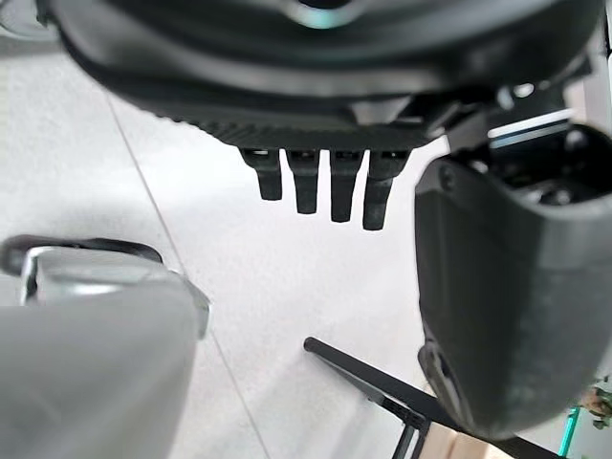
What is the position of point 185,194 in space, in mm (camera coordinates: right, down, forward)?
(-215, -70, 459)

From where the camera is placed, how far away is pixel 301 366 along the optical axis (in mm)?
591

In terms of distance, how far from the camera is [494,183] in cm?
6.1

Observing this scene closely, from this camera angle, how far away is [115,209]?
0.41m

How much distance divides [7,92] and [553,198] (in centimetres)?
51.4

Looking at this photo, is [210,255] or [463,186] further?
[210,255]

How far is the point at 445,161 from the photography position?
0.235ft

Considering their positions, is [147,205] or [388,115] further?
[147,205]

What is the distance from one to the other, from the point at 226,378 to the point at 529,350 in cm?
52.3

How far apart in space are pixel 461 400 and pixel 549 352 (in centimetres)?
3.5

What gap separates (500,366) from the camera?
7.4cm

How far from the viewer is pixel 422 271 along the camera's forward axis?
93mm

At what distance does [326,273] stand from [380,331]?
25.0 centimetres

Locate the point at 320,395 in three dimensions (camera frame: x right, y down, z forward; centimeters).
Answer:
(-0.2, 33.5, 62.2)

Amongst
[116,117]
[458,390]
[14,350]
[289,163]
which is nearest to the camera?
[458,390]

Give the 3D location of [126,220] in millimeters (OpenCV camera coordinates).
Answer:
(-278, -26, 414)

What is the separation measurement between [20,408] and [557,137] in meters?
0.28

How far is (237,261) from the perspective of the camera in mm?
508

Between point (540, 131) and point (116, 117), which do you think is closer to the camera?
point (540, 131)

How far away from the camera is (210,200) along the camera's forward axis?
481 mm

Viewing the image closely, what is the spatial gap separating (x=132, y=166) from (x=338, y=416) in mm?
638

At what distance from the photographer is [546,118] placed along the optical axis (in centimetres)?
6.1

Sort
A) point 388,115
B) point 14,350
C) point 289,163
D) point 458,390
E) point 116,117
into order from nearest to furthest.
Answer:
point 388,115 < point 458,390 < point 289,163 < point 14,350 < point 116,117
